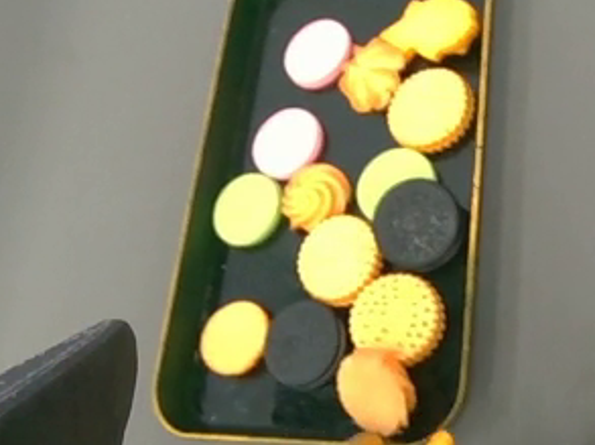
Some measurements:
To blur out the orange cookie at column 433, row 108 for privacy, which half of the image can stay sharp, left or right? Left
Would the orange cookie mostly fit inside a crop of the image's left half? No
